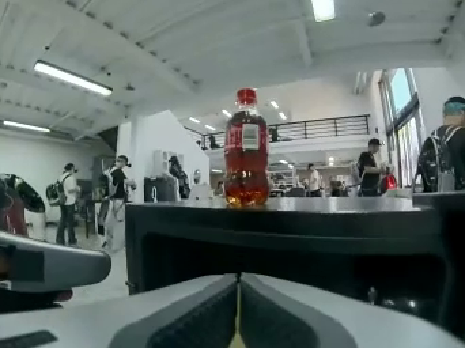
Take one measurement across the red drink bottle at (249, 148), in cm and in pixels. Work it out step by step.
Actual size ~ 5.4 cm
Edge pixels: (225, 148), (267, 148)
Apparent size = 267 - 225 = 42 px
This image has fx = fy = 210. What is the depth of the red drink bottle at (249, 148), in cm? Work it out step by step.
Distance from the camera = focal length * actual size / apparent size = 210 * 5.4 / 42 = 27.0 cm
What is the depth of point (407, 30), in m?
1.632
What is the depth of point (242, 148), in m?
0.253
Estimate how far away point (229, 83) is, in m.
2.882
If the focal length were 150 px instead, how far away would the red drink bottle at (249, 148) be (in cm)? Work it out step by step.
Distance from the camera = focal length * actual size / apparent size = 150 * 5.4 / 42 = 19.3 cm
